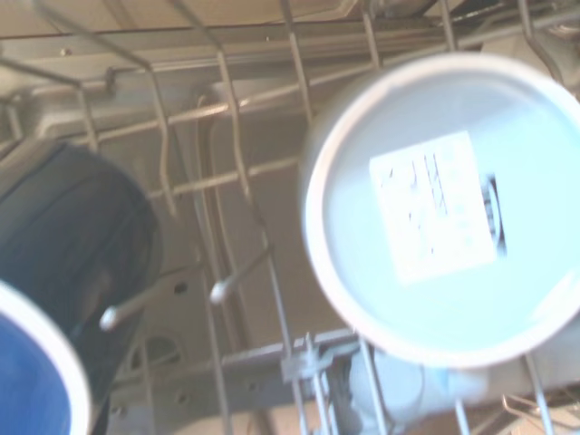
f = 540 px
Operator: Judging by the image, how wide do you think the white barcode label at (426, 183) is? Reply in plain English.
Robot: roughly 0.026 m
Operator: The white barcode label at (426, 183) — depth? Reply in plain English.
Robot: I'd estimate 0.145 m.
